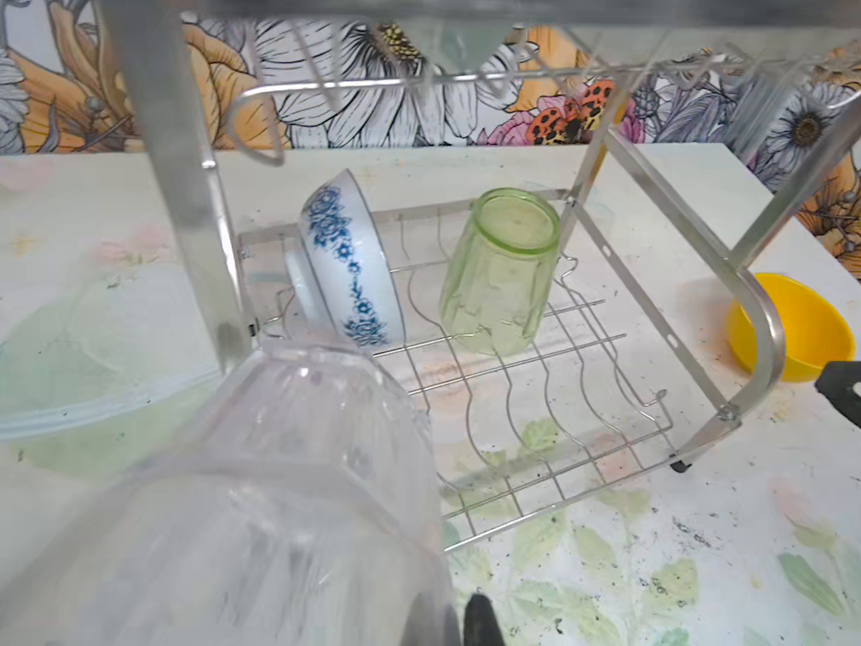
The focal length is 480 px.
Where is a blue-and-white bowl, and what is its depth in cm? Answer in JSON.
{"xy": [342, 241], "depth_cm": 28.6}
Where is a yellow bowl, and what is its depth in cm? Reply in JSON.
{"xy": [819, 337], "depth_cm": 47.3}
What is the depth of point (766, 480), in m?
0.418
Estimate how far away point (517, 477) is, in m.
0.377
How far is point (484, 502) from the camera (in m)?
0.359
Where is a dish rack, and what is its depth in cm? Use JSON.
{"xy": [619, 438], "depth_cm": 41.5}
